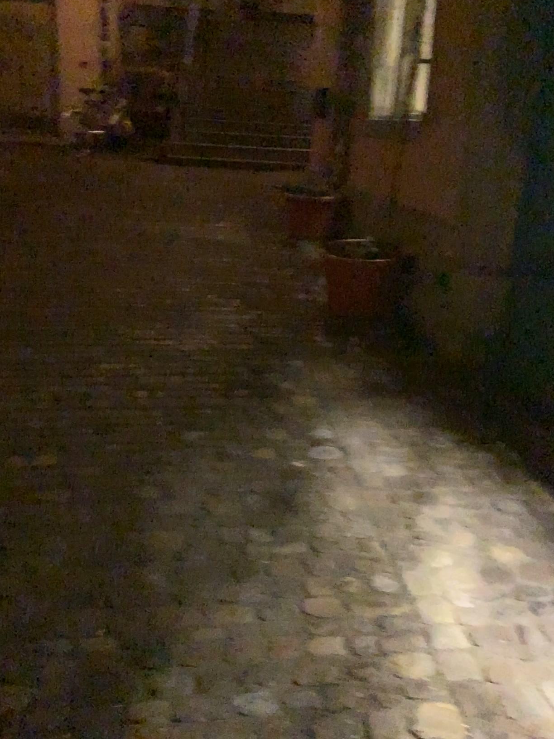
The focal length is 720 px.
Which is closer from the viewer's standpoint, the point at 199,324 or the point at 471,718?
the point at 471,718

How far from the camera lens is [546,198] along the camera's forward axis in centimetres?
319

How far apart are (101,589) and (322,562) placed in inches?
25.1

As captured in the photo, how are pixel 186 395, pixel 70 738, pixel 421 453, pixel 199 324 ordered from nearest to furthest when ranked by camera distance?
pixel 70 738 → pixel 421 453 → pixel 186 395 → pixel 199 324

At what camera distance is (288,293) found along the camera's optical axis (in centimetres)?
469

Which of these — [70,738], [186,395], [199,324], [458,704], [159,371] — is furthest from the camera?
[199,324]

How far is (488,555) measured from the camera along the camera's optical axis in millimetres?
2168

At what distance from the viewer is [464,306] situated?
3581 mm

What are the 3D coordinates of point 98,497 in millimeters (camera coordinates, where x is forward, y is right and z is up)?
(2404, -601, -430)

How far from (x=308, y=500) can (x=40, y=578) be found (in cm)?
89

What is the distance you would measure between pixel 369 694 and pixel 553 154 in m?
2.32

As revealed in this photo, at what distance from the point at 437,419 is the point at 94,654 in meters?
1.77

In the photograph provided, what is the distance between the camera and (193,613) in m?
1.90

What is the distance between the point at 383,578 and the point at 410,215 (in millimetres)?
2699

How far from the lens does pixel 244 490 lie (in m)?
2.48

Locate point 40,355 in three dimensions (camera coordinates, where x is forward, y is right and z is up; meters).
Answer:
(3.56, -1.17, 0.07)

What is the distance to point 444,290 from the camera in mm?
3667

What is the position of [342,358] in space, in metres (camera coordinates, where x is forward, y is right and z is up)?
(3.67, 0.33, 0.06)

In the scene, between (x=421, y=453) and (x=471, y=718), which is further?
(x=421, y=453)

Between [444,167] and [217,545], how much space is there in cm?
249

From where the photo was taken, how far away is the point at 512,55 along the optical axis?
3.28m

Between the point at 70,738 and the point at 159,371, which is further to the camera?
the point at 159,371

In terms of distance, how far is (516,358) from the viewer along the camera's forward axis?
3240mm
